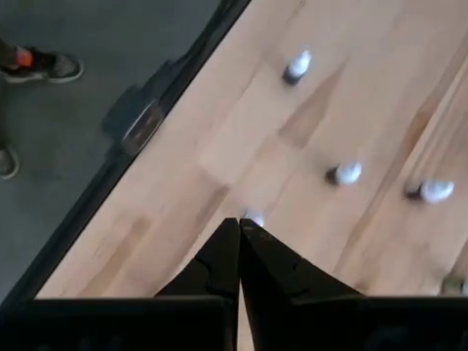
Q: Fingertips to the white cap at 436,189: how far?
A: Around 25.8cm
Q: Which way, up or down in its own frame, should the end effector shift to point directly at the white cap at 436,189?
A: Down
